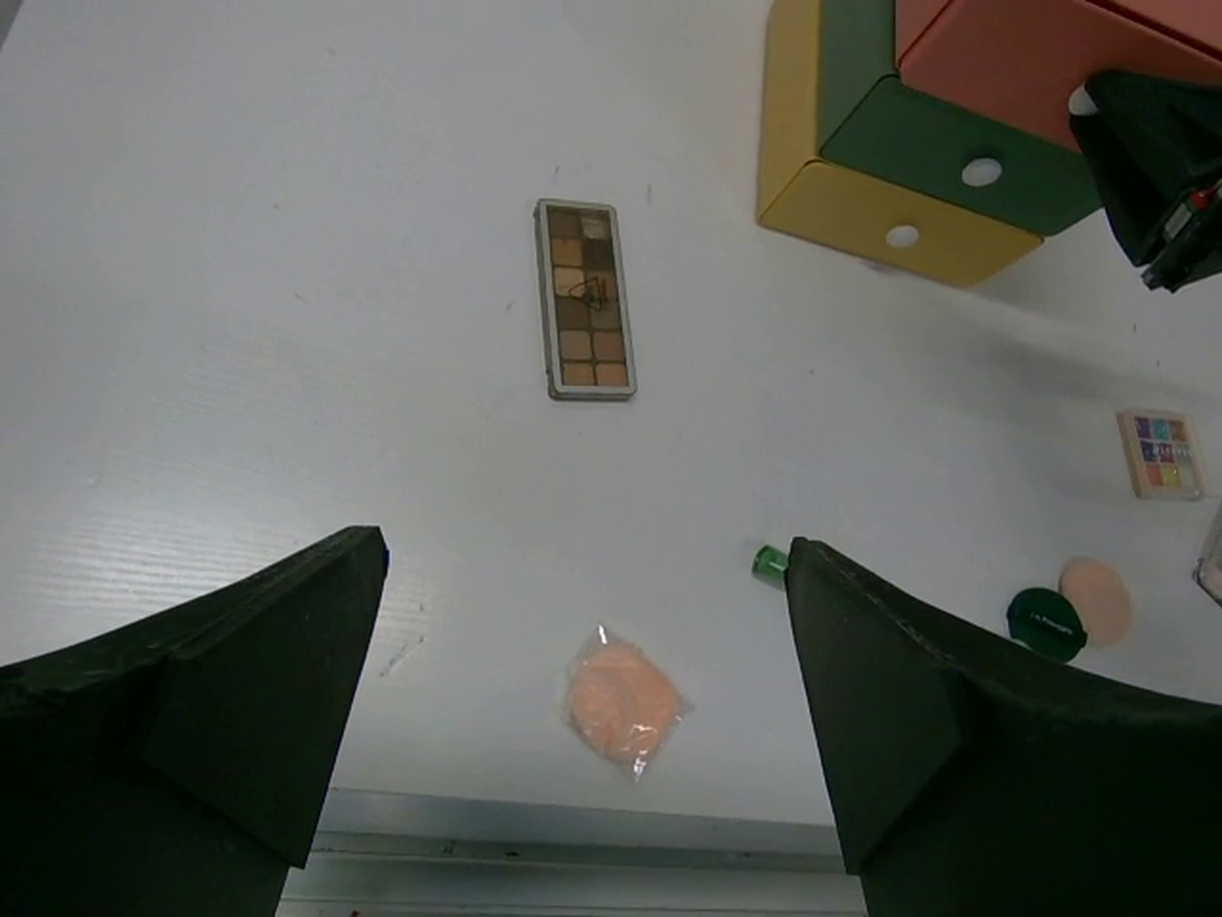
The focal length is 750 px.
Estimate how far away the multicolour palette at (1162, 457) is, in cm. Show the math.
Physical size ≈ 7.2 cm
Opposite edges: (1152, 411), (1172, 499)
Size in pixels = sqrt((1172 - 1152)^2 + (499 - 411)^2) = 90 px
Depth = focal length * physical size / size in pixels = 750 * 7.2 / 90 = 60.0 cm
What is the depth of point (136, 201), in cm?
39.7
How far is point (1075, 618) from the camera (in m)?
0.503
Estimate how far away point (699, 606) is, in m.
0.434
